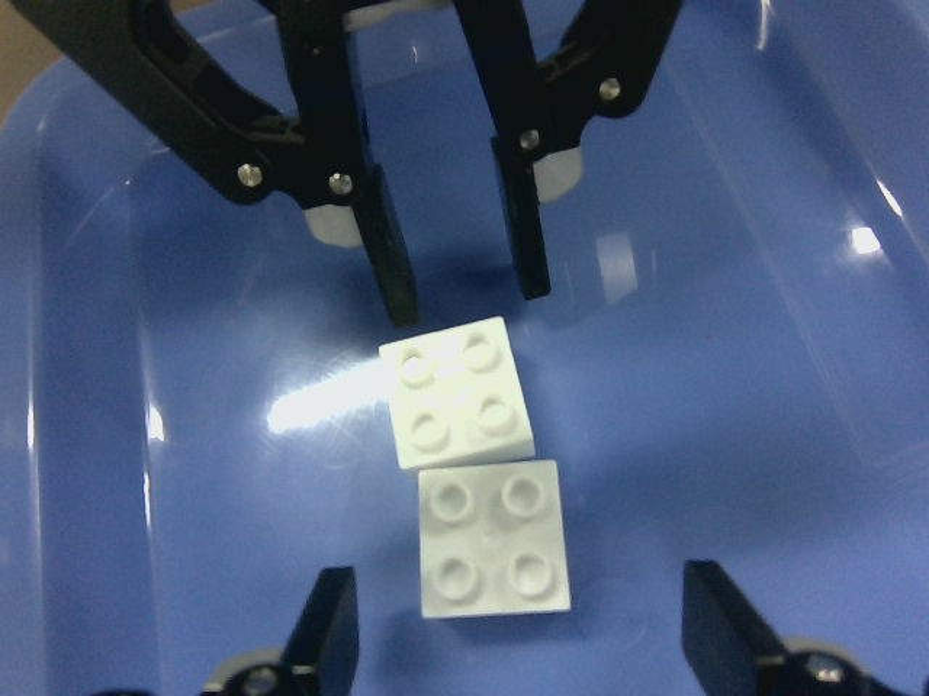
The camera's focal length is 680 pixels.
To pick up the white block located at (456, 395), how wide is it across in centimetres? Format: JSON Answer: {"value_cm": 3.0}
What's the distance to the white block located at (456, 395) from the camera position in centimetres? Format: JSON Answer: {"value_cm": 15.6}
